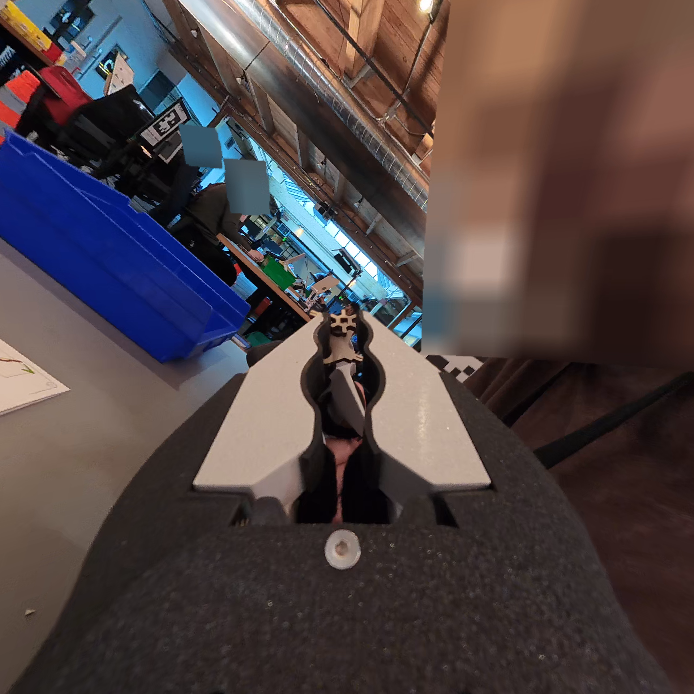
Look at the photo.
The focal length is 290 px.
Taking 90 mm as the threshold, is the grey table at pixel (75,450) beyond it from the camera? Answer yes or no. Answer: yes
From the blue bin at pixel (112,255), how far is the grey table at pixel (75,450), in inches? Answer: ~9.5 in
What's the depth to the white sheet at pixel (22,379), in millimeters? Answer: Around 219 mm.
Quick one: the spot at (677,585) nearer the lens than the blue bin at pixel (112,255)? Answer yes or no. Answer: yes
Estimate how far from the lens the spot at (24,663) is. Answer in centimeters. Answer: It's roughly 12.3 cm from the lens.
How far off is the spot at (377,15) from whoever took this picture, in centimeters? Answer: Roughly 293.4 cm.
